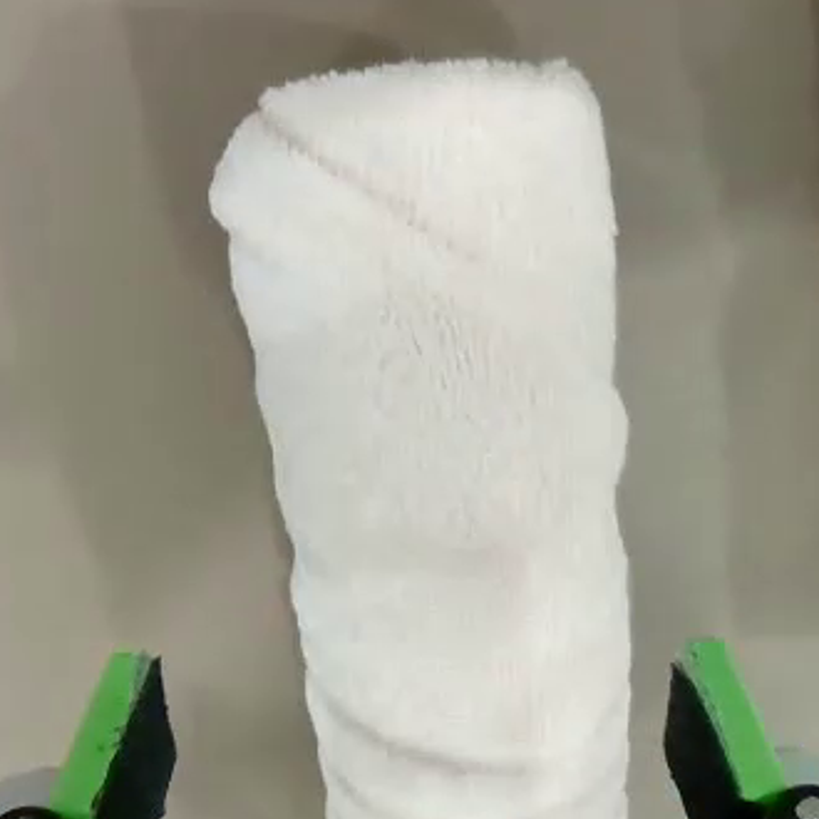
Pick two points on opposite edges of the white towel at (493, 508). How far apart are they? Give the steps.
Real size ~ 6.3 cm
Opposite edges: (295, 538), (614, 491)
Size in pixels = sqrt((614 - 295)**2 + (538 - 491)**2) = 322 px
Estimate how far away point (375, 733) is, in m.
0.18
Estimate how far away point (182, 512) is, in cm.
21.6
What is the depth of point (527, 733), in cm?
17.7
